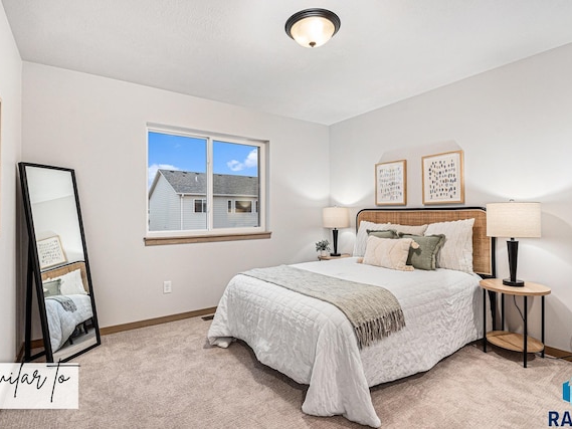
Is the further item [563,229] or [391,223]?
[391,223]

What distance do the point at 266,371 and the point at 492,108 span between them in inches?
119

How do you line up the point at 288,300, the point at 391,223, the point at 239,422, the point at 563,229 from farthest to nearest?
the point at 391,223 > the point at 563,229 > the point at 288,300 > the point at 239,422

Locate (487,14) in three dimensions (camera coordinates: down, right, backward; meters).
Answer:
(-1.33, 1.33, -2.19)

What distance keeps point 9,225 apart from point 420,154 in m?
3.81

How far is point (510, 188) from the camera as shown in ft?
9.66

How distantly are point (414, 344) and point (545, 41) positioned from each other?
2505 mm

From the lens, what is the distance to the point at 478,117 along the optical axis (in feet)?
10.3

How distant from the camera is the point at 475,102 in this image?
317 cm

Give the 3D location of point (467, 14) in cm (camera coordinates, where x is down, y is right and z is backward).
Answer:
(-133, 121, -219)

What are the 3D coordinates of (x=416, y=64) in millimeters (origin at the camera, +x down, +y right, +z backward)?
(-1332, 1161, -2925)

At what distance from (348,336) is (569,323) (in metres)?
2.01

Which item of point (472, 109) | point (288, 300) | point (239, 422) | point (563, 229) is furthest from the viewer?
point (472, 109)

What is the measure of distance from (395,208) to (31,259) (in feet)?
11.9

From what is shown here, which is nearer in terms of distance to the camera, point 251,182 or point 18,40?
point 18,40

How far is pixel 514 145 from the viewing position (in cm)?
291

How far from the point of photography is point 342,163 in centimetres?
463

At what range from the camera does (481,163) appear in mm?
3150

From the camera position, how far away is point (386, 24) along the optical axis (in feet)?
7.50

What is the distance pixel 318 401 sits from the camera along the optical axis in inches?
71.1

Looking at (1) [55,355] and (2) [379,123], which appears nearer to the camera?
(1) [55,355]

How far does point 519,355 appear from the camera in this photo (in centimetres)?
267

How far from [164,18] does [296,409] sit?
264 cm
